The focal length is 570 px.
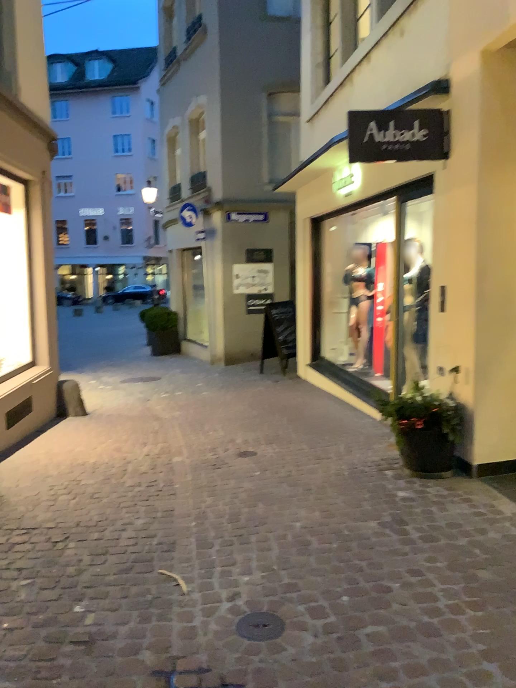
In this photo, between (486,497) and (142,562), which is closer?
(142,562)

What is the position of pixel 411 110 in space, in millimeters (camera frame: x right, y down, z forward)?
(1154, -1692, 4266)

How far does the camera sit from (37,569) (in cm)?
280

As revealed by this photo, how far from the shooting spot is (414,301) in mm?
4809

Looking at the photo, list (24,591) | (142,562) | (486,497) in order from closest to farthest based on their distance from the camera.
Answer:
1. (24,591)
2. (142,562)
3. (486,497)

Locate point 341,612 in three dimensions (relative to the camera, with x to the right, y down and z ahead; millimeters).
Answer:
(351, 1148, 2371)

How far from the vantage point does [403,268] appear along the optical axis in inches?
195

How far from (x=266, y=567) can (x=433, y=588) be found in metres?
0.78

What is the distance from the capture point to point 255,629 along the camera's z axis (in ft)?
7.48

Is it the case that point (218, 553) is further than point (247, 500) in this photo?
No

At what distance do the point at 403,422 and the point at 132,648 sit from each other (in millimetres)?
2497

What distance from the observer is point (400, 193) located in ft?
15.8

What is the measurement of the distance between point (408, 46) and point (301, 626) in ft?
13.2

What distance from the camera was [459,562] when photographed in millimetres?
2762

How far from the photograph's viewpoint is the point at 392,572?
269cm

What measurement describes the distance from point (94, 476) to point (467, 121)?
371 cm

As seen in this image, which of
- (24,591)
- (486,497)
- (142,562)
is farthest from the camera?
(486,497)

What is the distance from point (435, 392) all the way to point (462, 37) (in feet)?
8.36

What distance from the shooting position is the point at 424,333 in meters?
4.68

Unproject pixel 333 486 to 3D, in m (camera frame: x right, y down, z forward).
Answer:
(0.53, 1.03, 3.93)

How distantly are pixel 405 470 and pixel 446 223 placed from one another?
183 centimetres

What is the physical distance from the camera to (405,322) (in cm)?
499
